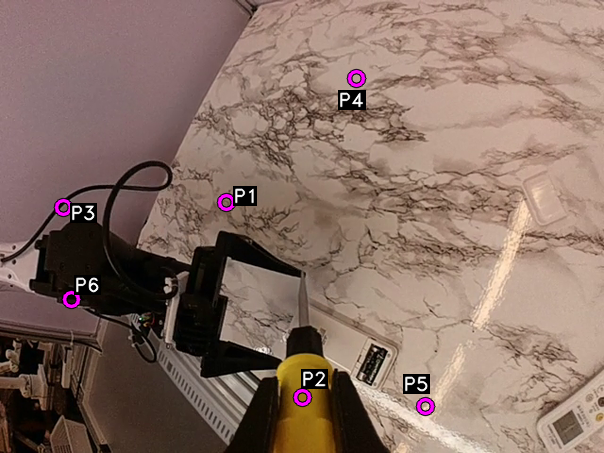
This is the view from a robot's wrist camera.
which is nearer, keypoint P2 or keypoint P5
keypoint P2
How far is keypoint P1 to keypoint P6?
about 12.8 inches
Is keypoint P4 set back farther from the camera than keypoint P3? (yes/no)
no
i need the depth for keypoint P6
about 10.9 inches
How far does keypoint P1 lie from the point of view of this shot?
about 22.1 inches
